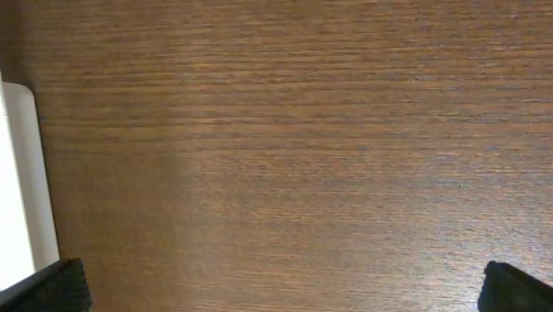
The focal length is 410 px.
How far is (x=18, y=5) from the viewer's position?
0.209m

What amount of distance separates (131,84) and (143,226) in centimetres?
7.6

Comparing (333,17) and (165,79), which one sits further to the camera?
(165,79)

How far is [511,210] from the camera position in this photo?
0.619ft

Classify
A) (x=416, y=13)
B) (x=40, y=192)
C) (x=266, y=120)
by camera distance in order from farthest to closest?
1. (x=40, y=192)
2. (x=266, y=120)
3. (x=416, y=13)

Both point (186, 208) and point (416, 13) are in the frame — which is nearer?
point (416, 13)

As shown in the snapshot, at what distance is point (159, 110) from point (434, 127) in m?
0.133

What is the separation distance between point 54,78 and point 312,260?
0.165m

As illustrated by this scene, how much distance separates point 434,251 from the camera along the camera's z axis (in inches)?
7.88

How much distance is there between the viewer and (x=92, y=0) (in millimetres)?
201

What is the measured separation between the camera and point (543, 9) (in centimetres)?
16.6

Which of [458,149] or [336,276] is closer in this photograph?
[458,149]

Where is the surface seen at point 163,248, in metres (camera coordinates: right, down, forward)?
(-0.061, 0.050, 0.228)

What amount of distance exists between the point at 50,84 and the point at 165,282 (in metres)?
0.123

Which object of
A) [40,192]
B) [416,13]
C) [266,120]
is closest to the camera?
[416,13]

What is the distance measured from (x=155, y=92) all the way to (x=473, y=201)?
0.162 meters

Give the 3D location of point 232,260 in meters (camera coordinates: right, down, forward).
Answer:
(-0.023, 0.055, 0.222)

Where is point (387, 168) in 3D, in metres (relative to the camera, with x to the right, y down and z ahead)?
(0.052, 0.006, 0.195)

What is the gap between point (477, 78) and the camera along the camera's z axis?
0.582 feet

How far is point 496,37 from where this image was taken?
0.172 metres

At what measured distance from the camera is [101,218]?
0.757 ft

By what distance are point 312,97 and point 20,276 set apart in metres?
0.155

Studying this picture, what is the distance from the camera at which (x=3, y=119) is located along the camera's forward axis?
6.71 inches
